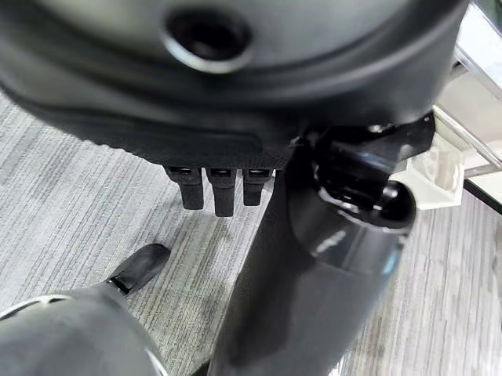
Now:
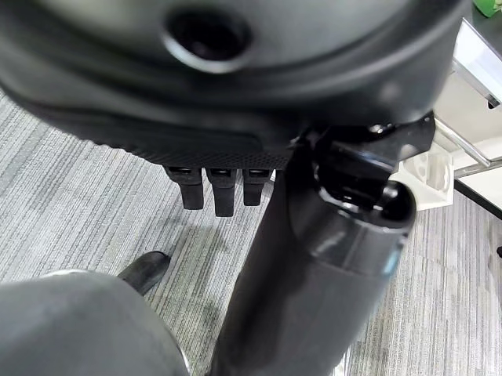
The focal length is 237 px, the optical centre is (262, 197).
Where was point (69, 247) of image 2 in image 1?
[70, 238]
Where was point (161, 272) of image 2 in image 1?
[160, 265]
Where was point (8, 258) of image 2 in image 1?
[10, 246]
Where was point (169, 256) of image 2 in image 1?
[168, 249]
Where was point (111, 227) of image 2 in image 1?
[112, 218]
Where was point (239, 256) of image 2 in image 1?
[239, 251]
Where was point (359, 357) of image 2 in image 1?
[355, 353]
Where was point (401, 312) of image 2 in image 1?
[399, 311]
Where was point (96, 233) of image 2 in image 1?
[96, 223]
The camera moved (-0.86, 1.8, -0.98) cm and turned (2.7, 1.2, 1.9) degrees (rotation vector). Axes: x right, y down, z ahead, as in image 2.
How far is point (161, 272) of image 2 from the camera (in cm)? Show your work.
Same point in image 1: (160, 265)
Lens distortion: small
With the camera's turn undone = (160, 265) rotated by (-2.7, -1.2, -1.9) degrees = (155, 281)
Shift in y = 281 - 272 = 9 px, too small to triangulate
Estimated depth ~ 55.3 cm
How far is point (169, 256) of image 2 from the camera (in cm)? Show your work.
Same point in image 1: (168, 249)
Lens distortion: small
With the camera's turn undone = (168, 249) rotated by (-2.7, -1.2, -1.9) degrees = (163, 265)
Shift in y = 265 - 256 = 9 px, too small to triangulate
Estimated depth ~ 59.6 cm
